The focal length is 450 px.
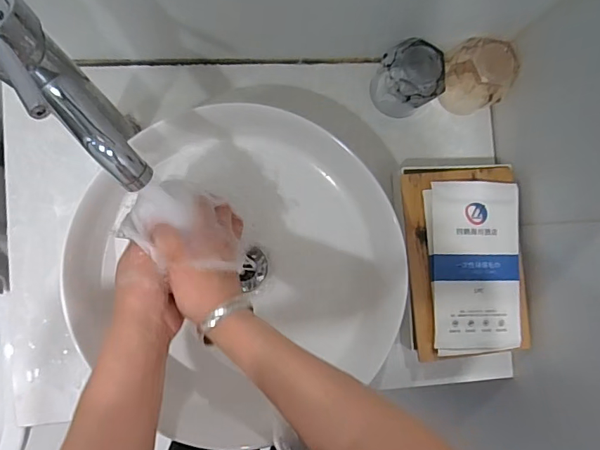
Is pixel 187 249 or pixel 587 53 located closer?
pixel 187 249

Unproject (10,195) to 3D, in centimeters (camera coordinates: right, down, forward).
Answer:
(-35.7, -3.6, 54.8)

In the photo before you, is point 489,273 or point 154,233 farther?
point 489,273

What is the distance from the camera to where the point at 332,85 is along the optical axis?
60.7cm

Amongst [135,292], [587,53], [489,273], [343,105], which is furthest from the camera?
[343,105]

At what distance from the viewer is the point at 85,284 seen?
1.612 feet

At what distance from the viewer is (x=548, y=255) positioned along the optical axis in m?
0.543

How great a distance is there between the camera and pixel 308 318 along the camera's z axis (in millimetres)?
564

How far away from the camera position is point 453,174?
22.13 inches

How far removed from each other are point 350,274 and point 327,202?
9.6cm

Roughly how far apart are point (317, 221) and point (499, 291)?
0.238 metres

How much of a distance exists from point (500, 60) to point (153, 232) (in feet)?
1.513

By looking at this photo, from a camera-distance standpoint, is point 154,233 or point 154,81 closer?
point 154,233

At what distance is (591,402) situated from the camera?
498 mm

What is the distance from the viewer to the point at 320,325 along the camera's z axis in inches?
22.14

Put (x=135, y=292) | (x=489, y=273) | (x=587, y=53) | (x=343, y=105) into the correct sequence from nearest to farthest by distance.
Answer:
1. (x=135, y=292)
2. (x=587, y=53)
3. (x=489, y=273)
4. (x=343, y=105)

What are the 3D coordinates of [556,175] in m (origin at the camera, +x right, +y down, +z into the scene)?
(0.301, -0.058, 0.523)

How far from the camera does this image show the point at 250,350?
14.29 inches

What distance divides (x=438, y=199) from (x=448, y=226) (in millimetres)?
36

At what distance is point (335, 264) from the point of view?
567 mm

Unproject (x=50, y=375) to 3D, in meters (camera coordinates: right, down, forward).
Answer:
(-0.312, 0.187, 0.556)

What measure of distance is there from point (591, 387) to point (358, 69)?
0.477 meters

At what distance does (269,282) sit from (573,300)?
356 millimetres
